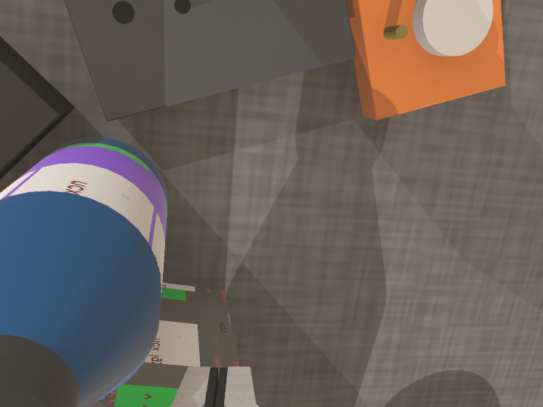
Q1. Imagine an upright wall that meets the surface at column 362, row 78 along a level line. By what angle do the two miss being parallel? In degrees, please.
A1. 0°

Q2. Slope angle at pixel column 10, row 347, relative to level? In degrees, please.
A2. 90°

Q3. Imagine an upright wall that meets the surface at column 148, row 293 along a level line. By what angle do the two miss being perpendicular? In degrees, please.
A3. 60°

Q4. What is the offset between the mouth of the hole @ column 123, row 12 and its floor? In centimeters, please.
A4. 1.5 centimetres

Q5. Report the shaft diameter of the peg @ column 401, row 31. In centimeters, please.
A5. 0.5 centimetres

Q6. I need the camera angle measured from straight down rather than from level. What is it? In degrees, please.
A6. 21°

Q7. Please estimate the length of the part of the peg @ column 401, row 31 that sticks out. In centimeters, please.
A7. 1.2 centimetres

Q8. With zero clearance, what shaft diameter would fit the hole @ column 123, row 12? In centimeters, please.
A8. 0.8 centimetres

